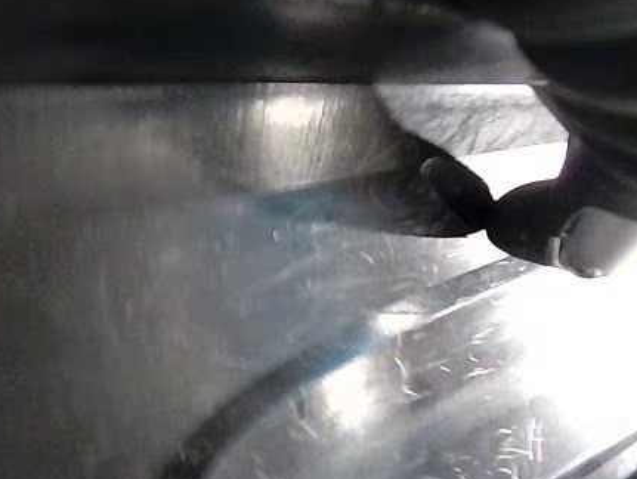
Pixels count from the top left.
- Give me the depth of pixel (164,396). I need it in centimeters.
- 8.2 centimeters
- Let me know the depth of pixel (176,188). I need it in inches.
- 3.1 inches
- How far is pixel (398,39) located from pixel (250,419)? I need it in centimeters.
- 7.3 centimeters
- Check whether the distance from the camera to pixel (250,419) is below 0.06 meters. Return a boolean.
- false
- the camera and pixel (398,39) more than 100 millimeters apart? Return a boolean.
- false
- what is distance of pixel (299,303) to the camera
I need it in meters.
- 0.090 meters
